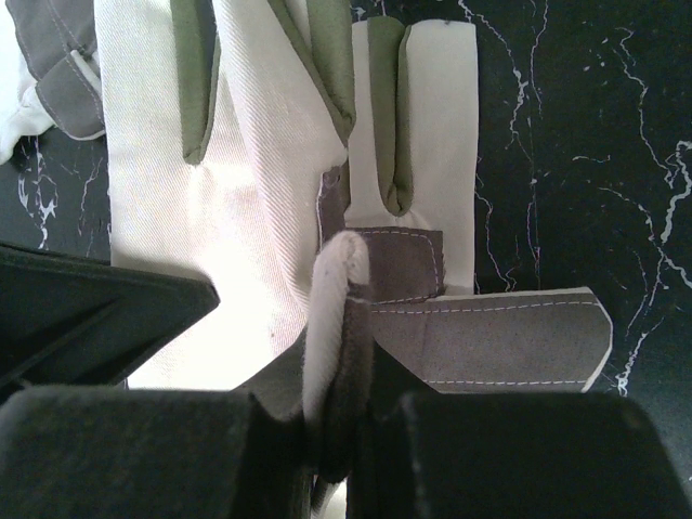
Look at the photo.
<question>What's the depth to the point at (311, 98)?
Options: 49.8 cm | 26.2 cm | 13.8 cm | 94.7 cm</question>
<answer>13.8 cm</answer>
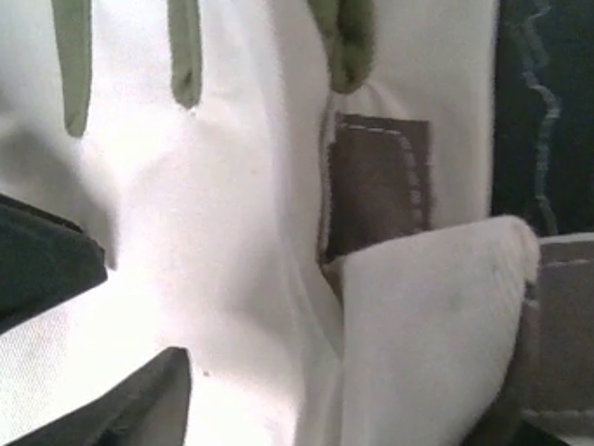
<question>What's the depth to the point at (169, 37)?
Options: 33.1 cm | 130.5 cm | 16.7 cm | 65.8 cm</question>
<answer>16.7 cm</answer>
